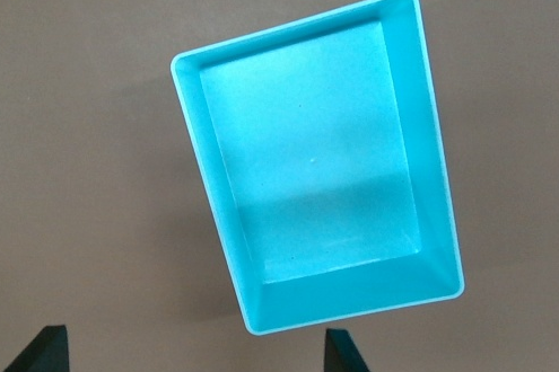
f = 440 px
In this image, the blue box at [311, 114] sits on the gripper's right.
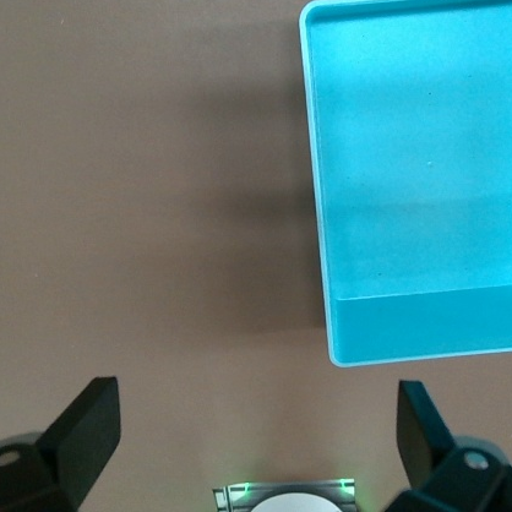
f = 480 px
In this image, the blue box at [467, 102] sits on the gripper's right.
